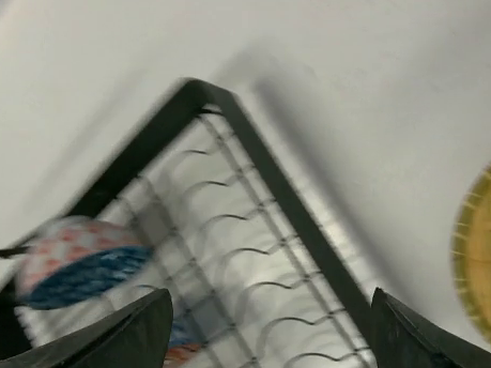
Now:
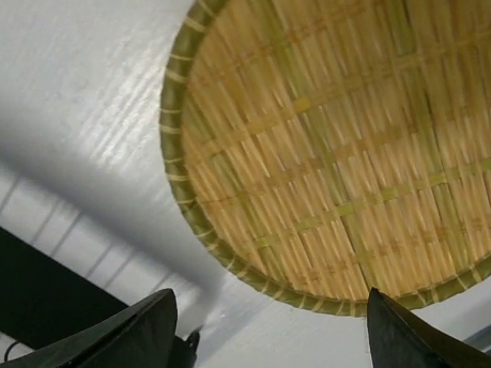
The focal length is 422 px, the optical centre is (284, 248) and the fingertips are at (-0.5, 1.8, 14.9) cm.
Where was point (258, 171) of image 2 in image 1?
out of view
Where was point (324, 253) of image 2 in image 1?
out of view
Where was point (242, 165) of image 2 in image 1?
out of view
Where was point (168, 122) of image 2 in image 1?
[472, 201]
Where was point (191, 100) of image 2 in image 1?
out of view
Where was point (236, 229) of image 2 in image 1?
[484, 285]
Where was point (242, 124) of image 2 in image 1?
out of view
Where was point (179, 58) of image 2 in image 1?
out of view
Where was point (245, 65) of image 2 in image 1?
out of view
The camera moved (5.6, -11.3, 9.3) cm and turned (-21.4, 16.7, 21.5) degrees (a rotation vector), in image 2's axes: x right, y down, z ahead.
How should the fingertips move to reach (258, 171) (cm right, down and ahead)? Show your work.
In image 1: out of view, so can't triangulate
Depth ≈ 19.7 cm
Right of the camera = (x - centre x) × depth / focal length = (258 - 284) × 19.7 / 422 = -1.2 cm
Down from the camera = (y - centre y) × depth / focal length = (171 - 248) × 19.7 / 422 = -3.6 cm
From the fingertips = (right, down, depth) - fingertips = (-1.2, -3.6, 19.7) - (-0.5, 1.8, 14.9) = (-0.7, -5.4, 4.8) cm
Between the fingers? no
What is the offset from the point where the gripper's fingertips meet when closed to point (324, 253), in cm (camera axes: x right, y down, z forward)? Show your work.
In image 1: out of view, so can't triangulate
Depth ≈ 21.7 cm
Right of the camera = (x - centre x) × depth / focal length = (324 - 284) × 21.7 / 422 = 2.1 cm
Down from the camera = (y - centre y) × depth / focal length = (253 - 248) × 21.7 / 422 = 0.3 cm
From the fingertips = (right, down, depth) - fingertips = (2.1, 0.3, 21.7) - (-0.5, 1.8, 14.9) = (2.6, -1.5, 6.8) cm
Between the fingers? no
